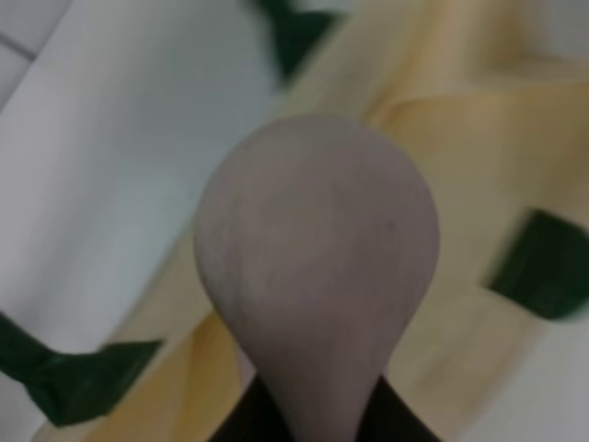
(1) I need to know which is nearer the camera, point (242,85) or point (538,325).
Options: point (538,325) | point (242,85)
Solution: point (538,325)
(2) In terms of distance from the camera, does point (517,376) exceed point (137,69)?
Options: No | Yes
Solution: No
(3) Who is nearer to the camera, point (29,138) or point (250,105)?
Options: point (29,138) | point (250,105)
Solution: point (250,105)
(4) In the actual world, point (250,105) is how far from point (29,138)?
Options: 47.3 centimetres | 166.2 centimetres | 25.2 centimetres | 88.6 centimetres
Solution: 25.2 centimetres
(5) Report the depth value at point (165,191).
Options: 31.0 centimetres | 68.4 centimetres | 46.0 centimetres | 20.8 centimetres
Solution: 46.0 centimetres
